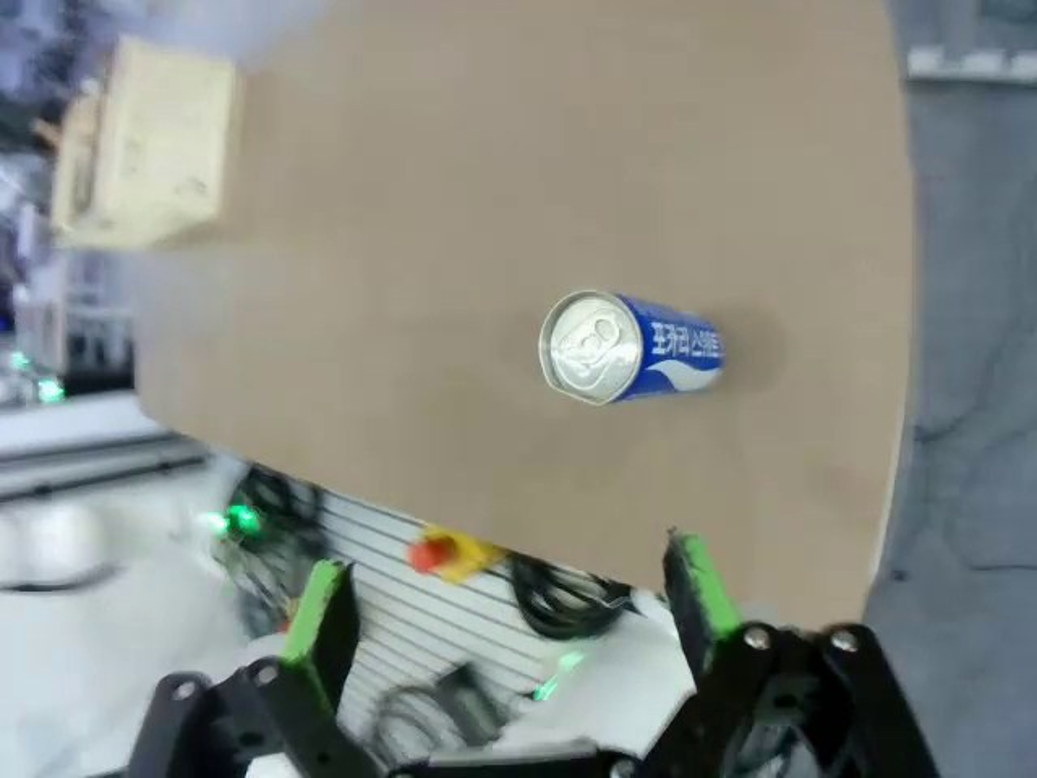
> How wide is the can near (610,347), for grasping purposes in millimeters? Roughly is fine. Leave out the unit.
48
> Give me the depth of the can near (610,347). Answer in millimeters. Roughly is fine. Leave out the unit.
263
